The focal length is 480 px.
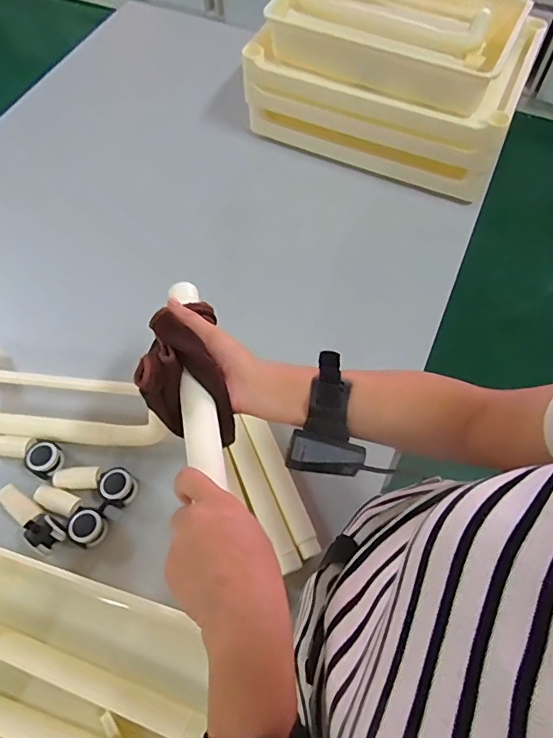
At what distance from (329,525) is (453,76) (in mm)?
698

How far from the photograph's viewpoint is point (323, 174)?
0.908 metres

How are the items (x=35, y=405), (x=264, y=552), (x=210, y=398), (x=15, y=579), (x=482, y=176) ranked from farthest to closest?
(x=482, y=176) → (x=35, y=405) → (x=15, y=579) → (x=210, y=398) → (x=264, y=552)

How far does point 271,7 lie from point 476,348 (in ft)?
5.137

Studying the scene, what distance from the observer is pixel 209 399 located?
43.5 cm

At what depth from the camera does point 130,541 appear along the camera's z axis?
2.055 ft

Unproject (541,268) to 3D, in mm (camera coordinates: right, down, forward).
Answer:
(1137, -429, 2003)

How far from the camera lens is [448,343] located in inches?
78.09

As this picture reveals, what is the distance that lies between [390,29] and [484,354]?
1448mm

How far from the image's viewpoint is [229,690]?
0.923 ft

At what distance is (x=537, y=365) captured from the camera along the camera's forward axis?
1923mm

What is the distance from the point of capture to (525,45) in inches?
33.55

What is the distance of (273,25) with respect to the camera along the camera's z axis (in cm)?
80.1

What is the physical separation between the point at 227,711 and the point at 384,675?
106mm

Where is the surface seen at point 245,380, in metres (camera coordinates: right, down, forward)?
(-0.028, 0.012, 0.454)

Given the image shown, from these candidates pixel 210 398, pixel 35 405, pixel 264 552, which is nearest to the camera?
pixel 264 552

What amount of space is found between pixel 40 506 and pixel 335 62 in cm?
82.8

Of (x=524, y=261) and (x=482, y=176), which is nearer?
(x=482, y=176)

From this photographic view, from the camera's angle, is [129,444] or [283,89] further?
[283,89]

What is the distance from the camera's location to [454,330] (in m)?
2.000

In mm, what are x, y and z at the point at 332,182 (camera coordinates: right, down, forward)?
(106, -349, 898)

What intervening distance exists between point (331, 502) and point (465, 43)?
30.41 inches

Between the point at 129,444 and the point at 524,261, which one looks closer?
the point at 129,444
